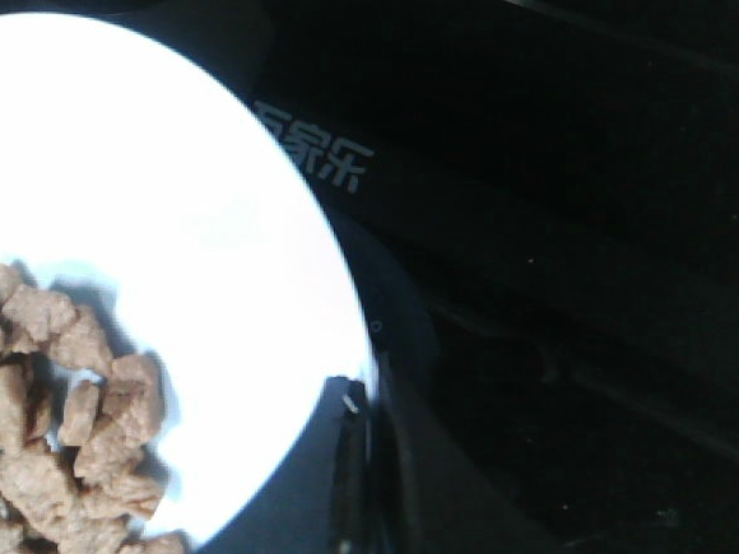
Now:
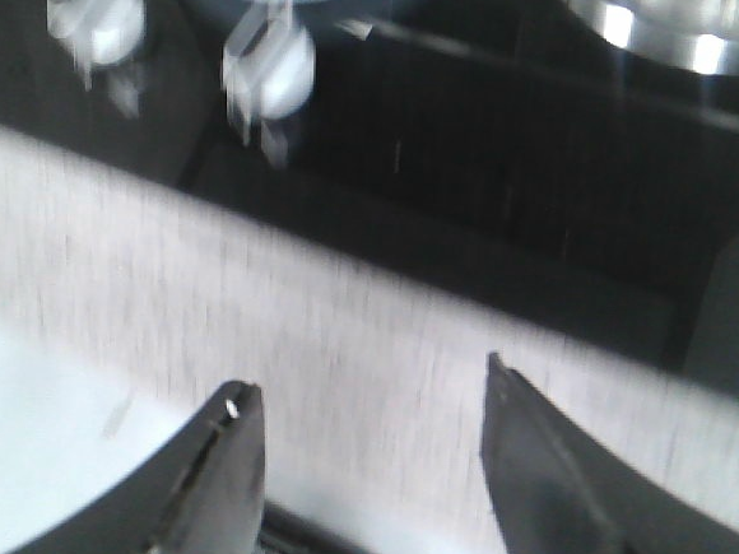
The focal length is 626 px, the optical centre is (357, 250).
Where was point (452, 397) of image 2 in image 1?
out of view
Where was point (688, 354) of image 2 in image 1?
out of view
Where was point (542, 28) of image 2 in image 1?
out of view
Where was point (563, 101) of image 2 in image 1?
out of view
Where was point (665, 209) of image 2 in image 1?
out of view
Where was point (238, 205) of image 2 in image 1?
out of view
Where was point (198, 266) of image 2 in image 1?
out of view
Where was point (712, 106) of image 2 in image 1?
out of view
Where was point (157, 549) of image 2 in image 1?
on the gripper
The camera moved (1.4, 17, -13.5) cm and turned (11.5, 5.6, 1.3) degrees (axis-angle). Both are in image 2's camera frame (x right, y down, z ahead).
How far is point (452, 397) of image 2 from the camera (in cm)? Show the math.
Match in image 1: out of view, so can't triangulate
Estimated depth ≈ 24.5 cm
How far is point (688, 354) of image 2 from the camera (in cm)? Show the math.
Match in image 1: out of view, so can't triangulate
Estimated depth ≈ 23.8 cm
